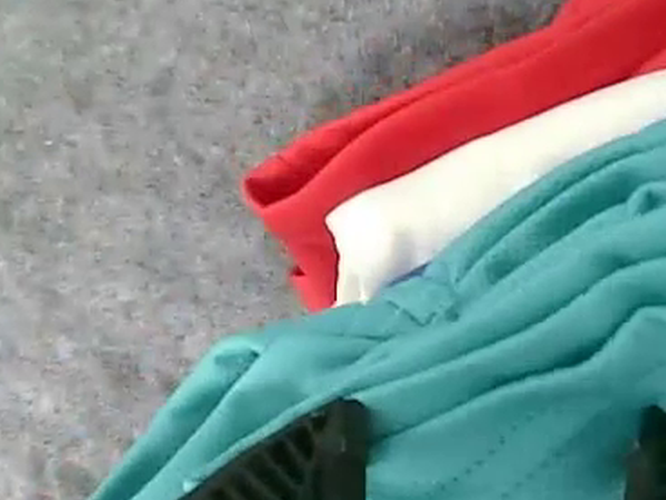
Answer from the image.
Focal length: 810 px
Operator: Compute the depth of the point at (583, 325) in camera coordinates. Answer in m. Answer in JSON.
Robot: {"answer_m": 0.11}
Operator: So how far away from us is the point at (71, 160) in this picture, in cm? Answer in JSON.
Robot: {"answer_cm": 21}
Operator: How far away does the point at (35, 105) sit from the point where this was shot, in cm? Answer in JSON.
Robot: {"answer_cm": 21}
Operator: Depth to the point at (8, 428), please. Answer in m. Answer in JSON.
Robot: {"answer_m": 0.22}
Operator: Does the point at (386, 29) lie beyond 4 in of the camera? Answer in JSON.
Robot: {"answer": true}
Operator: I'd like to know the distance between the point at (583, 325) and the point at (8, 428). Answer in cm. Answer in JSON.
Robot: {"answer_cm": 16}
